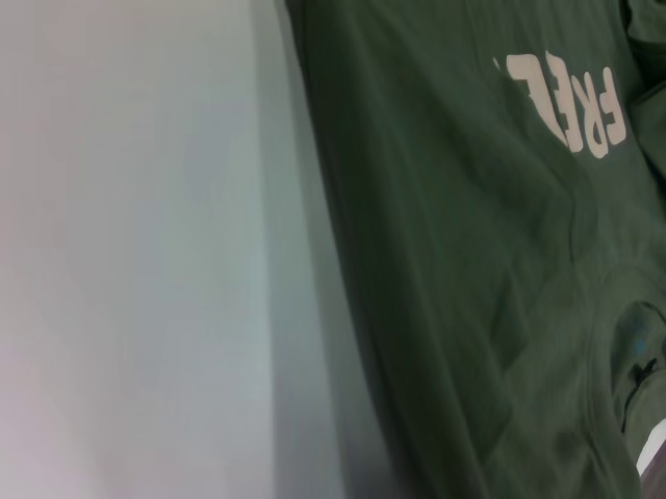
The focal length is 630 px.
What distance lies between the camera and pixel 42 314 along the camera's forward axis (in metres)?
0.126

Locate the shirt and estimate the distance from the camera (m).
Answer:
(447,229), 0.223 m

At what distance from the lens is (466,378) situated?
21.1 cm

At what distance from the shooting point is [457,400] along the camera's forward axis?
8.03 inches

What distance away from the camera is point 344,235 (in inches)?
7.41

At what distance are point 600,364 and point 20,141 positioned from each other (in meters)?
0.274

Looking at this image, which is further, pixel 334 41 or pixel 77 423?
pixel 334 41

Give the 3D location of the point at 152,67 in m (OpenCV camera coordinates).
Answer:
(-0.042, -0.045, 0.155)

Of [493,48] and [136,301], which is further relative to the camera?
[493,48]

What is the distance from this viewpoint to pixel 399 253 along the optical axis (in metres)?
0.197

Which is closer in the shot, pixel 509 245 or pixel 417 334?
pixel 417 334

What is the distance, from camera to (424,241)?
0.210 meters

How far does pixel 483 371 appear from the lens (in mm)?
217

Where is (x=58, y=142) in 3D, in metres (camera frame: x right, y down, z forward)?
(-0.056, -0.023, 0.134)

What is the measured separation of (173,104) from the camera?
0.516 ft

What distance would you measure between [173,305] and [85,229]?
0.026m

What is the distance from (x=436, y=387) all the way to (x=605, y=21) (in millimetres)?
323

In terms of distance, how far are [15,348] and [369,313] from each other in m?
0.098
